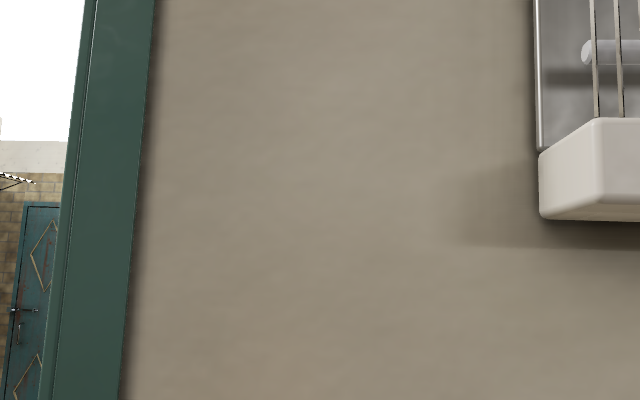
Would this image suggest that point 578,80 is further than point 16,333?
No

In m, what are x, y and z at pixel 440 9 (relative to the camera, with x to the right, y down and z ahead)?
(0.095, -0.151, 0.384)

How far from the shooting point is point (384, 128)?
374 mm

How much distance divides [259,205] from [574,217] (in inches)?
8.83

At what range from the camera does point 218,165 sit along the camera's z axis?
381 millimetres

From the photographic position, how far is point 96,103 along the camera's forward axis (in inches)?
15.24

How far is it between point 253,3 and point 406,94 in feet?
0.483

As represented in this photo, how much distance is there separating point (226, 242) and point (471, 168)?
0.194m

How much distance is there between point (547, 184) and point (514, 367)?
0.130m

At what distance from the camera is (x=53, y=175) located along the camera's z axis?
4148 mm

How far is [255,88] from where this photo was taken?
38.8cm

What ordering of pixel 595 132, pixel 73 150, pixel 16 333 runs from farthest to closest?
1. pixel 16 333
2. pixel 73 150
3. pixel 595 132

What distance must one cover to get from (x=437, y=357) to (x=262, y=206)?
170 millimetres

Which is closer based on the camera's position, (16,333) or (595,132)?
(595,132)

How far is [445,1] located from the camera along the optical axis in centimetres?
38.5

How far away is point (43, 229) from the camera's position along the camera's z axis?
408.9 cm

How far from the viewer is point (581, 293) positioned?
0.345 m

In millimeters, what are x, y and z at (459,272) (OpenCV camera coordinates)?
(102, 53, 354)

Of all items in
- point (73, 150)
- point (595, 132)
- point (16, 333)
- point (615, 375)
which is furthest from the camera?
point (16, 333)

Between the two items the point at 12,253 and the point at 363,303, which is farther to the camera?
the point at 12,253

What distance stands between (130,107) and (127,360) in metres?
0.195

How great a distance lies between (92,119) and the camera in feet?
1.264

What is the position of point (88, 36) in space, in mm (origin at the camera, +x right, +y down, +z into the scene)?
(-189, -133, 396)
